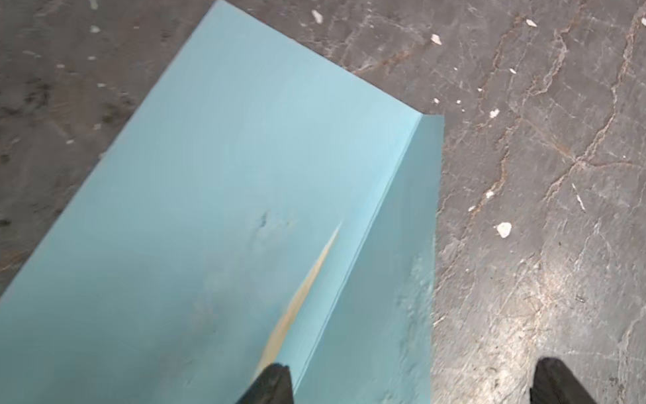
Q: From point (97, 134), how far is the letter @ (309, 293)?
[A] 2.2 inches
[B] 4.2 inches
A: B
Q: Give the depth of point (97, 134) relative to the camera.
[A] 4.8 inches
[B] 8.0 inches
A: B
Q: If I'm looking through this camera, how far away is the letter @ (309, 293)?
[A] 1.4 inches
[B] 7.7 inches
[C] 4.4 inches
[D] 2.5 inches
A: B
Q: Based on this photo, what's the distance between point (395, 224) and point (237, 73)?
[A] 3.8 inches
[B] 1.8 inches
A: A
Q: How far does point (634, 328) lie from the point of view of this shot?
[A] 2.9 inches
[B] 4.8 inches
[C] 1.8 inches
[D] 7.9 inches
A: D
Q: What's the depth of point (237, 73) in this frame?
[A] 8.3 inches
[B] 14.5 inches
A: A
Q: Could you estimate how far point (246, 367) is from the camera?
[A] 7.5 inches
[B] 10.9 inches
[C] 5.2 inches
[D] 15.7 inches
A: A
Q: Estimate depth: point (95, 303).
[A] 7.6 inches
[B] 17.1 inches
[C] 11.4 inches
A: A
